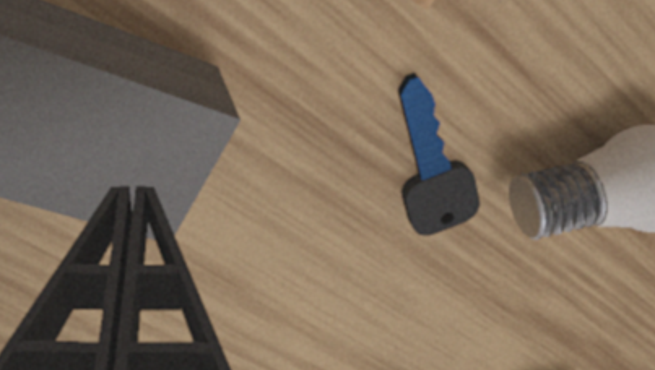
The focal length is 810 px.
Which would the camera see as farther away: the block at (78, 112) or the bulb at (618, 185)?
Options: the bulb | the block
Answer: the bulb
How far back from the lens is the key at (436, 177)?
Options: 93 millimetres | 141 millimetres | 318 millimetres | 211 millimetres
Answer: 211 millimetres
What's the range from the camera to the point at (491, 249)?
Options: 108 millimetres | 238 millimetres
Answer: 238 millimetres
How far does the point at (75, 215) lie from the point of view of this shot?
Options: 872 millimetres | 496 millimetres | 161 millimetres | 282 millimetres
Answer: 161 millimetres
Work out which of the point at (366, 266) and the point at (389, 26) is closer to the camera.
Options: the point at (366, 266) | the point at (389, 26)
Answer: the point at (389, 26)
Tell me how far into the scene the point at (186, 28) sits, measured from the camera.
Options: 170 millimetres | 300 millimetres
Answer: 170 millimetres
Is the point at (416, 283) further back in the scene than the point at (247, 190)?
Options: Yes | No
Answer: Yes
